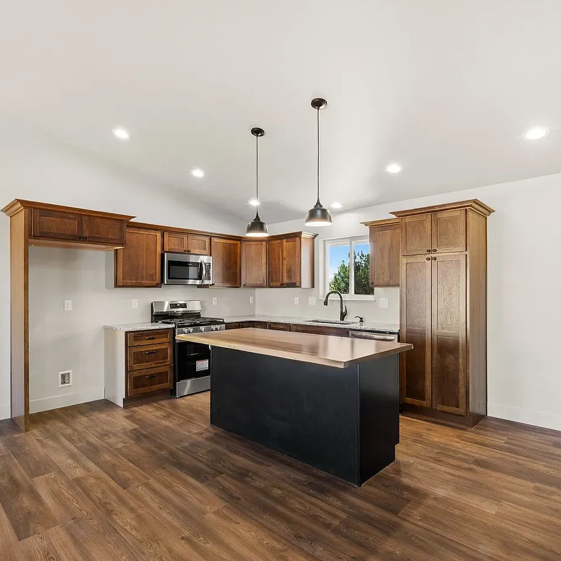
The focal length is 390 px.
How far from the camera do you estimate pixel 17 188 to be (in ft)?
13.7

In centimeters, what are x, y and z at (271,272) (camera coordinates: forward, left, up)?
(606, 14, 12)

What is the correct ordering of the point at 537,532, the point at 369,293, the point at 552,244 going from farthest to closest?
the point at 369,293 → the point at 552,244 → the point at 537,532

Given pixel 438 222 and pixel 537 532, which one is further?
pixel 438 222

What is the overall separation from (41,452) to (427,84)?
4157 millimetres

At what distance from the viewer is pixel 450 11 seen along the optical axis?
211 cm

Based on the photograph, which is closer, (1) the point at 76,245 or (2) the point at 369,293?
(1) the point at 76,245

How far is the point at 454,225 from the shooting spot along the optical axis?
3.86 meters

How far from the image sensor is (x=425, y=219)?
4.08m

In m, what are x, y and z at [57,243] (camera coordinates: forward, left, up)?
(4.16, 2.40, 0.40)

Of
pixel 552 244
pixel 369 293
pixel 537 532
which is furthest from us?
pixel 369 293

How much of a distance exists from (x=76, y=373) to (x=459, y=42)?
192 inches

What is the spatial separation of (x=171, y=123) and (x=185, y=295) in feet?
8.65

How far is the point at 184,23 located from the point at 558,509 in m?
3.81

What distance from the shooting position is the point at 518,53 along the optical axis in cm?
234

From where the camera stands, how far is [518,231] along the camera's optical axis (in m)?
3.96

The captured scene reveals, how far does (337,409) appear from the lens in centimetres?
277

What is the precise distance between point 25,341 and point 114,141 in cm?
223

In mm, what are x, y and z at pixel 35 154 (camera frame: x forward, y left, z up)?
(4245, 2681, 1382)

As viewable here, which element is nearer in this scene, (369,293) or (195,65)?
(195,65)

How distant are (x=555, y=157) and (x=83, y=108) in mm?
4253

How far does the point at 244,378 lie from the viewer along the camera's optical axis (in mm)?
3480

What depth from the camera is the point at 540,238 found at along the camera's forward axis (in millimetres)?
3830
